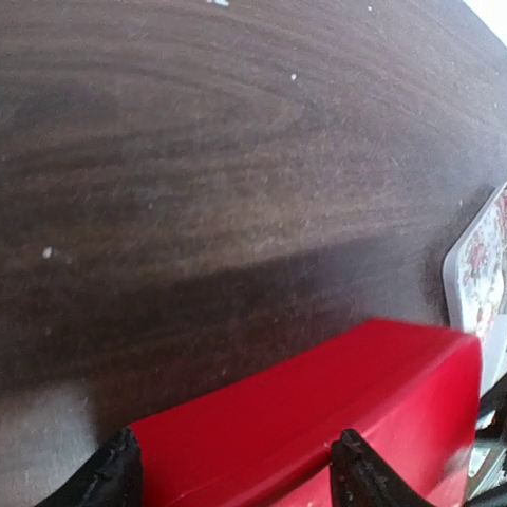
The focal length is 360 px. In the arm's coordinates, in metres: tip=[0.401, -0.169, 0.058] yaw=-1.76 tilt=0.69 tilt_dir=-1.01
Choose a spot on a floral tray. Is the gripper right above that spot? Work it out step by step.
Floral tray: pixel (471, 269)
Going straight down, the gripper lands at: (194, 415)
Error right in the image ~ 0.274 m
Error up in the image ~ 0.052 m
Image right, in the arm's axes = (cos(yaw), sin(yaw)) = (cos(-1.76), sin(-1.76)) = (-0.188, -0.982)
Image up, in the arm's axes = (-sin(yaw), cos(yaw)) = (0.982, -0.188)
Move = error right * image right + error up * image up = 0.274 * (-0.188, -0.982) + 0.052 * (0.982, -0.188) = (0.000, -0.279) m
New position = tip + move = (0.401, -0.169) + (0.000, -0.279) = (0.401, -0.448) m
Distance to move = sqrt(0.000**2 + (-0.279)**2) = 0.279 m
Lined up (within 0.02 m)? 0.279 >= 0.02, so no
